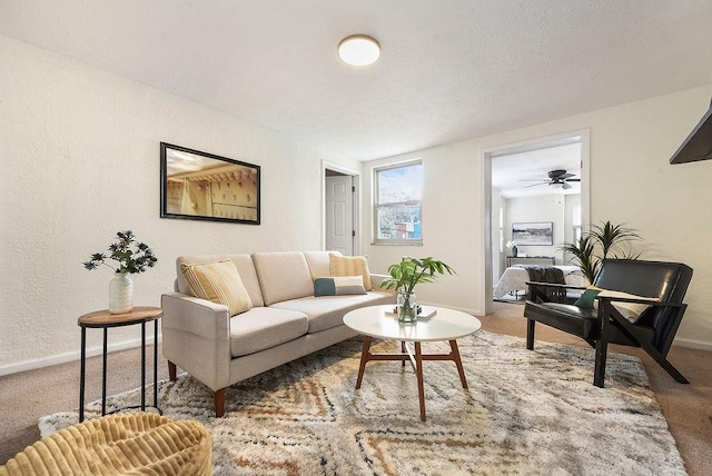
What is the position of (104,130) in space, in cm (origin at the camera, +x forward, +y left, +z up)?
(261, 214, 91)

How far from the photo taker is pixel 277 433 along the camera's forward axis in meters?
1.53

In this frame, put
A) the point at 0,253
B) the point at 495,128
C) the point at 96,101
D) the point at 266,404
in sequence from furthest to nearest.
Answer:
1. the point at 495,128
2. the point at 96,101
3. the point at 0,253
4. the point at 266,404

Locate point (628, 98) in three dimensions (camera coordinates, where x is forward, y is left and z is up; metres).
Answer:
(3.03, -2.68, 1.37)

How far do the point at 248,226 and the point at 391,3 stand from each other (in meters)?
2.68

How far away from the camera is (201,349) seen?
174 centimetres

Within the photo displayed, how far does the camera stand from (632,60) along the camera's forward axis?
2404 mm

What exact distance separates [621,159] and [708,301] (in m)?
1.52

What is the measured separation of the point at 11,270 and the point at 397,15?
3.19m

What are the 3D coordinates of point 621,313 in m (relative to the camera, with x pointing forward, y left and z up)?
(2.25, -1.94, -0.55)

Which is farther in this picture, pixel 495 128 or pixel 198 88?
pixel 495 128

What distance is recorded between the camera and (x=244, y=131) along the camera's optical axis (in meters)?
3.63

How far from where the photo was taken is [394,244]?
5.05 meters

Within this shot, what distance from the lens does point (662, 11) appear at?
1.90 metres

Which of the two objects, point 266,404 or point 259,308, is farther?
point 259,308

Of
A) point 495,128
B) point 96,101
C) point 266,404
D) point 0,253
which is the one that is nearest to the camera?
point 266,404

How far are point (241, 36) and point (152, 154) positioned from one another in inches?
58.3

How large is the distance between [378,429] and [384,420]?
81 millimetres

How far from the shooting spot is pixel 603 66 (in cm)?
248

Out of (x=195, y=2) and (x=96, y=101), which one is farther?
(x=96, y=101)

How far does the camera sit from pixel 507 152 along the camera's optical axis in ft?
13.3

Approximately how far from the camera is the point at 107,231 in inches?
103

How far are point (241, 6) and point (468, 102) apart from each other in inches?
88.1
